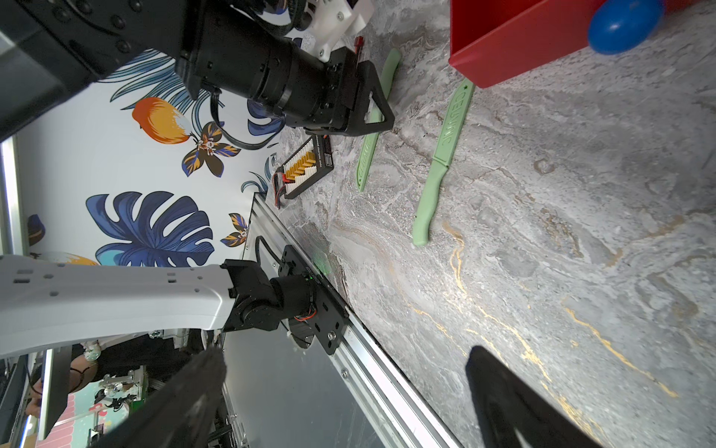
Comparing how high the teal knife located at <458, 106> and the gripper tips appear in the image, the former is higher.
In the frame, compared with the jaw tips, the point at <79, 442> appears lower.
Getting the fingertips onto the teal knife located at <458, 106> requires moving 4.3 inches right, 2.8 inches up and 8.3 inches forward.
